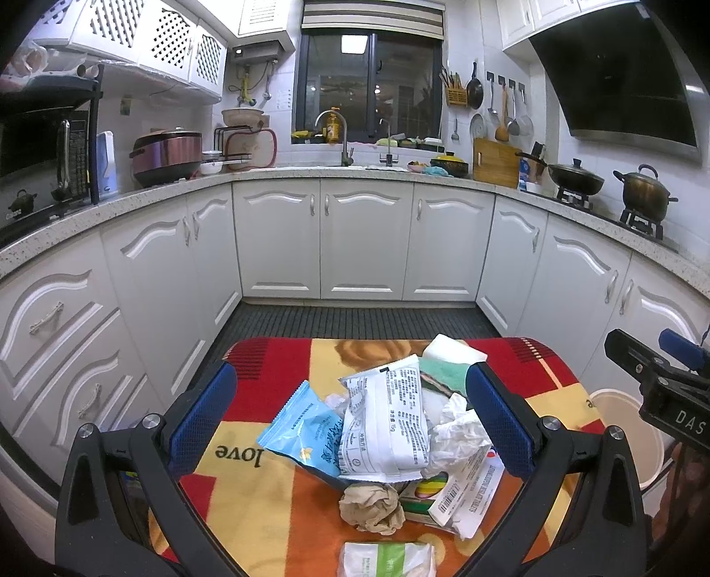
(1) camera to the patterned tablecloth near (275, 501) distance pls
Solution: 20 cm
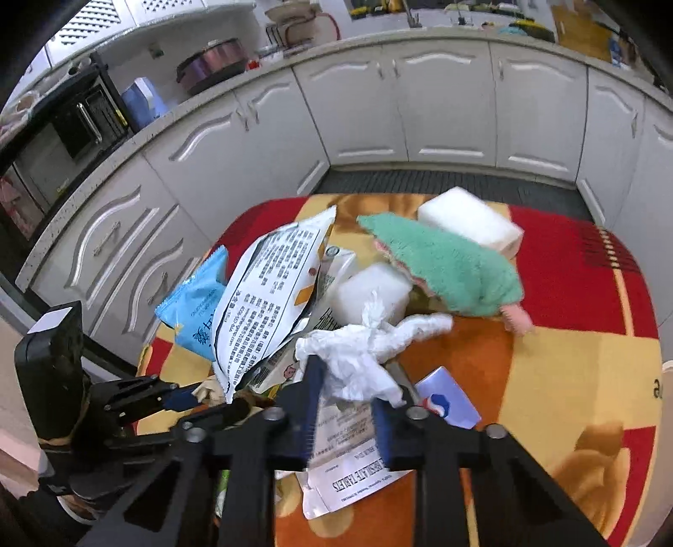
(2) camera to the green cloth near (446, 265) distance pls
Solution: 15 cm
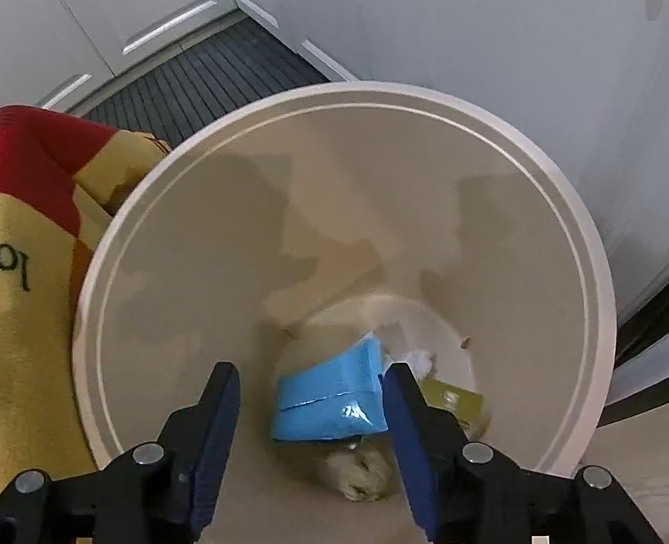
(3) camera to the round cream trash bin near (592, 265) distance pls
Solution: 15 cm
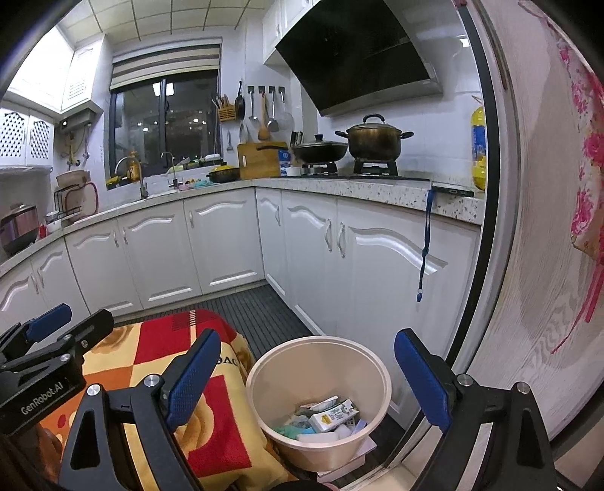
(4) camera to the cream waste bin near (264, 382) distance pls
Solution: 44 cm
